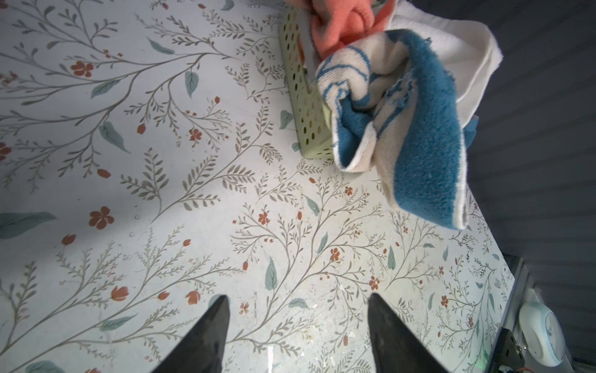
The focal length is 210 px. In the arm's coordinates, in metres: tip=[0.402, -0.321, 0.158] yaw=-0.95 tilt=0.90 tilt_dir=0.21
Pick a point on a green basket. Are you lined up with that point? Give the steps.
Green basket: at (309, 108)
Where the gripper would land if it went straight down: (234, 284)
Error right in the picture ≈ 0.062 m
Error up in the picture ≈ 0.186 m
Picture right, in the arm's axes = (cos(yaw), sin(yaw)) = (cos(-0.95), sin(-0.95)) = (0.582, -0.813)
Picture up, in the arm's axes = (-sin(yaw), cos(yaw)) = (0.813, 0.582)
Move = error right × picture right + error up × picture up = 0.062 × (0.582, -0.813) + 0.186 × (0.813, 0.582) = (0.187, 0.058) m
New position = tip + move = (0.402, -0.321) + (0.187, 0.058) = (0.589, -0.263) m
Length of the move = √(0.187² + 0.058²) = 0.196 m
Lined up (within 0.02 m)? 0.196 ≥ 0.02, so no
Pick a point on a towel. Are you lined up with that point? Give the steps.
Towel: at (402, 84)
Where the gripper would land if it went straight down: (234, 284)
Error right in the picture ≈ 0.099 m
Error up in the picture ≈ 0.154 m
Picture right, in the arm's axes = (cos(yaw), sin(yaw)) = (cos(-0.95), sin(-0.95)) = (0.582, -0.813)
Picture up, in the arm's axes = (-sin(yaw), cos(yaw)) = (0.813, 0.582)
Move = error right × picture right + error up × picture up = 0.099 × (0.582, -0.813) + 0.154 × (0.813, 0.582) = (0.183, 0.009) m
New position = tip + move = (0.402, -0.321) + (0.183, 0.009) = (0.585, -0.312) m
Length of the move = √(0.183² + 0.009²) = 0.183 m
Lined up (within 0.02 m)? 0.183 ≥ 0.02, so no
